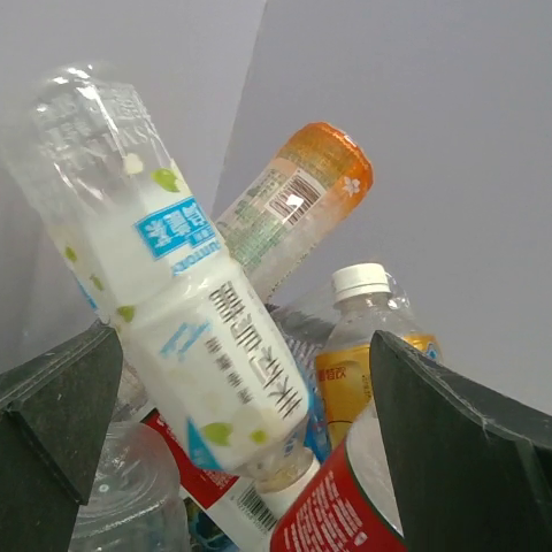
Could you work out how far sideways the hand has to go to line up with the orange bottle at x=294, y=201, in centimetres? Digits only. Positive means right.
+2.6
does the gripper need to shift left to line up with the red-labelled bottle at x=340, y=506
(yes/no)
No
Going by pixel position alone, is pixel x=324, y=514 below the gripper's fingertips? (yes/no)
Yes
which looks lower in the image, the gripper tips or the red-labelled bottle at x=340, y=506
The red-labelled bottle at x=340, y=506
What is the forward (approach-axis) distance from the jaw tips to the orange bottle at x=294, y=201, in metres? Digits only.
0.154
